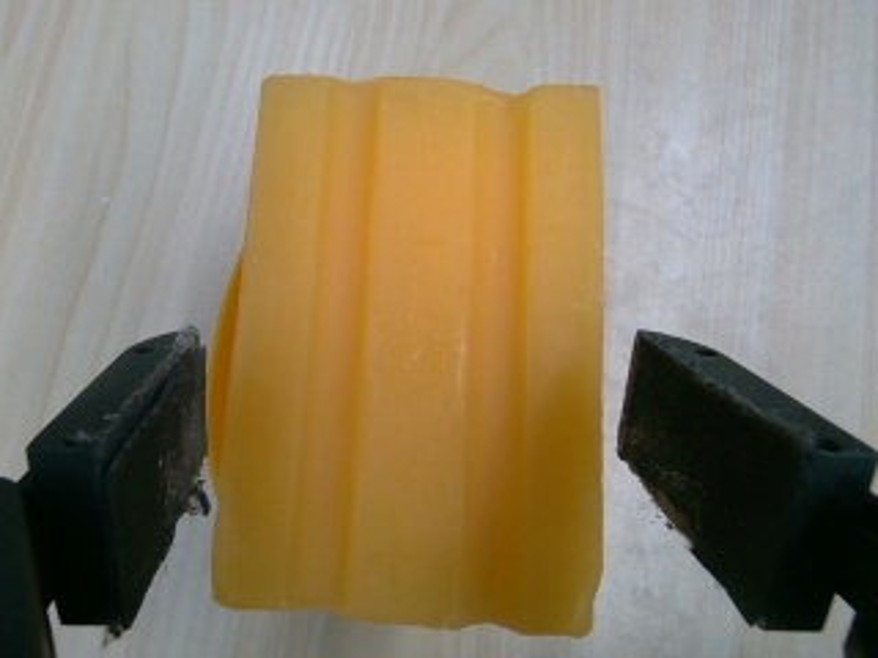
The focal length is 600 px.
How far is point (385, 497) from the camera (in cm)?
10.9
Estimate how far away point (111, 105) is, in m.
0.223
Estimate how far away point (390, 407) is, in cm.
11.2
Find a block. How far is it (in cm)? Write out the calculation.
Pixel: (418, 371)
Endpoints: (406, 78), (406, 623)
Size in the image = 623 - 78 = 545 px
Physical size ≈ 10.7 cm
Depth = focal length × physical size / size in the image = 600 × 10.7 / 545 = 11.8 cm
